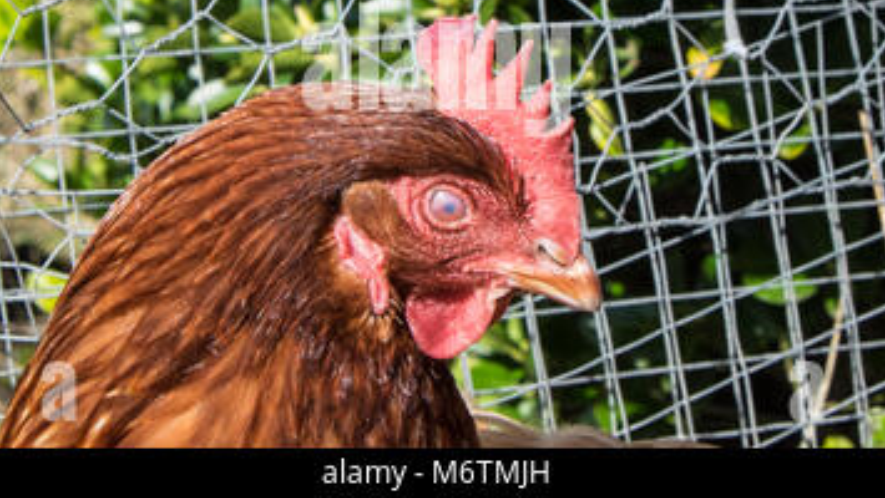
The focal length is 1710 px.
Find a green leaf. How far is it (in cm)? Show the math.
Position in the image: (779, 290)
Edge pixels: (744, 285), (816, 292)
Span in the image = sqrt((816 - 744)^2 + (292 - 285)^2) = 72 px
Real span: about 3.2 cm
Distance from the camera = focal length * real span / span in the image = 1710 * 3.2 / 72 = 76.0 cm
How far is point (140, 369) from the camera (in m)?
0.44
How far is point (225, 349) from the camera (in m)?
0.44
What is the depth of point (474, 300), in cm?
46.8
